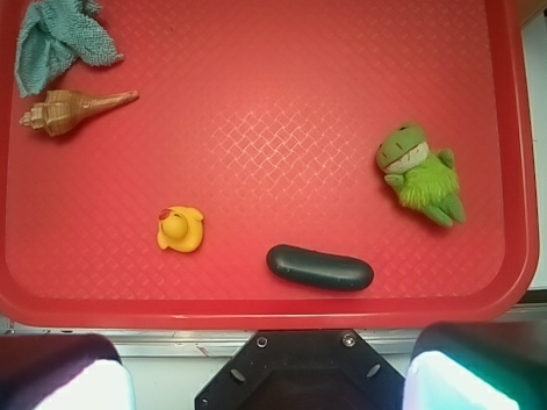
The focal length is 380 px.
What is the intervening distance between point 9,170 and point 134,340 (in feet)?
0.60

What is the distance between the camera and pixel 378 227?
1.066ft

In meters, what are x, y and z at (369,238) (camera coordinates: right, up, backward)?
(0.081, -0.028, -0.323)

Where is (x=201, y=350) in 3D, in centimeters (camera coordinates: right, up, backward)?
(-6.1, -12.3, -31.5)

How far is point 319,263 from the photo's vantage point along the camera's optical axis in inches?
11.69

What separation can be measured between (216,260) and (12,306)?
0.565 feet

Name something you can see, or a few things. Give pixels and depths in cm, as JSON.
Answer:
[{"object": "green animal", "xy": [422, 172], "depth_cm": 29.9}, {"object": "red tray", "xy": [250, 52], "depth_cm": 33.6}, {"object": "brown seashell", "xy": [72, 112], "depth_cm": 31.2}, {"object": "yellow rubber duck", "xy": [180, 229], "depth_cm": 30.2}, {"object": "pale blue cloth", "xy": [60, 34], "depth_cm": 32.1}]

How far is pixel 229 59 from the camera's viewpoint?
0.34 meters

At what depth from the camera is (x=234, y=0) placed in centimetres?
34.1

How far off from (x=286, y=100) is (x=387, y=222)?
5.30 inches

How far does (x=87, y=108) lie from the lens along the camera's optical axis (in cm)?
31.7

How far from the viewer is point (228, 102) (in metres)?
0.33

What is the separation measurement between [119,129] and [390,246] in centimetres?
25.2

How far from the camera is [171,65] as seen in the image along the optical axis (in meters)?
0.33

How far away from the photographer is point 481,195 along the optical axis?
331 mm
